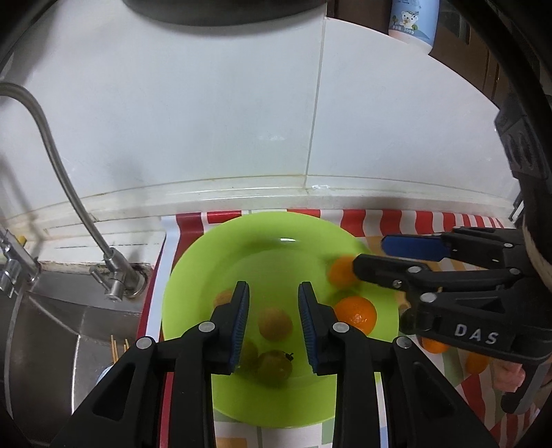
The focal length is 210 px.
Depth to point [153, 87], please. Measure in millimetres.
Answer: Around 142 millimetres
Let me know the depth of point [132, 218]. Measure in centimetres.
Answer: Around 23.6 centimetres
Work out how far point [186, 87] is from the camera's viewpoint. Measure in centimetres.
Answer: Around 15.1 centimetres
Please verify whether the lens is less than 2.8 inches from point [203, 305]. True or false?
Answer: False
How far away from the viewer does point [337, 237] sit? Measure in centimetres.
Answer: Around 23.0 centimetres
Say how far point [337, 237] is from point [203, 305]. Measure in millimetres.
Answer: Around 157 millimetres
